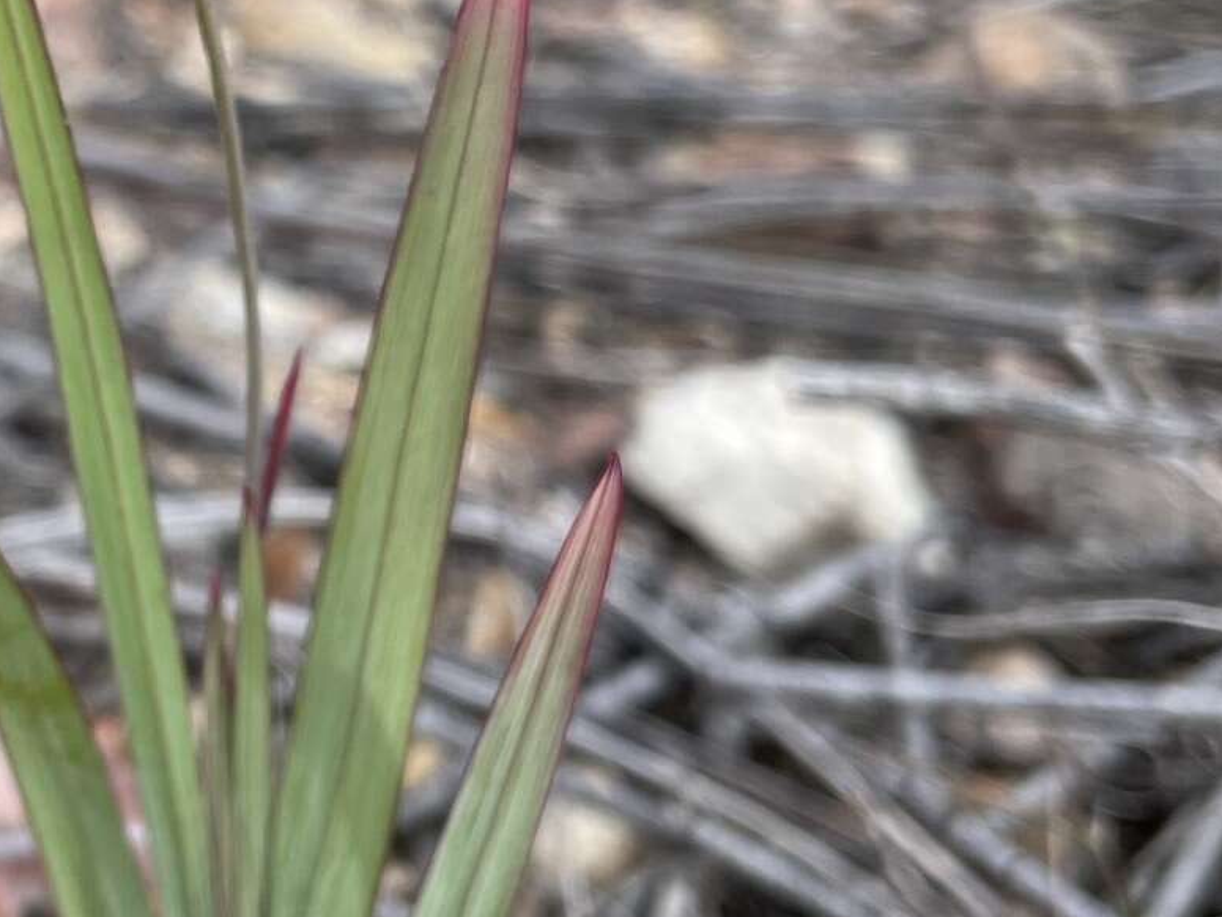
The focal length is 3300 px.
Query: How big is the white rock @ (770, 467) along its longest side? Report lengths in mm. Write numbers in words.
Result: Thirty millimetres
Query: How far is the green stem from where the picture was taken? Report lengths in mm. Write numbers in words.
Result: One hundred seventy-nine millimetres
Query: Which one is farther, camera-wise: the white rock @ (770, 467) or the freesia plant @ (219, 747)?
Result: The white rock
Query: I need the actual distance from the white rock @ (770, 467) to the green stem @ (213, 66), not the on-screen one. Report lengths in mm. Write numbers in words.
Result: One hundred fifty-four millimetres
